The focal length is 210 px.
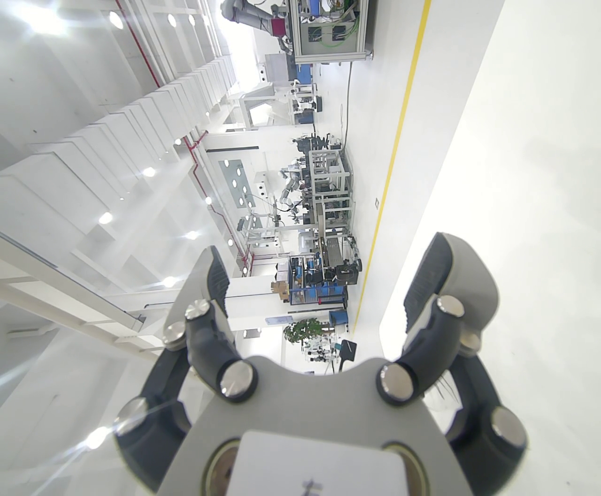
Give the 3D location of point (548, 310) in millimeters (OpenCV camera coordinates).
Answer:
(230, 79, 209)

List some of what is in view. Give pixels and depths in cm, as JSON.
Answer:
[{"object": "potted plant", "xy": [305, 330], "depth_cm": 542.8}, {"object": "red pipe", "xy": [139, 47], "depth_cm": 363.2}]

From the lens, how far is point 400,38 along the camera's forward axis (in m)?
1.785

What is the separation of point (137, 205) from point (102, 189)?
1.689 meters

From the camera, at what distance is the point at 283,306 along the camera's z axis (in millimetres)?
5409

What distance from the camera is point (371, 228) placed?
308.8 cm

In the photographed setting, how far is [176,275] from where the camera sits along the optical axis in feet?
18.144

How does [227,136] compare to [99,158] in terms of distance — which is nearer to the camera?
[99,158]

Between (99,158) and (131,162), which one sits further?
(131,162)

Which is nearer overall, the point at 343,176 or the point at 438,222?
the point at 438,222

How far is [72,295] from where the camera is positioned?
12.506 ft

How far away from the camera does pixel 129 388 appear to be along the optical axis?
15.814ft

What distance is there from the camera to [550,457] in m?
0.212

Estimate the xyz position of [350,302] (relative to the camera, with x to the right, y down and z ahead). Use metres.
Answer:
(0.794, 1.744, 5.205)

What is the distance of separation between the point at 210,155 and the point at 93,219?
3.734 meters

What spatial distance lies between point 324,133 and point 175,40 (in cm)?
361.3

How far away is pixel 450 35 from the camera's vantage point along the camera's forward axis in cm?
124.5

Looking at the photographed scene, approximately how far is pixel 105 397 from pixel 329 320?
5045 mm
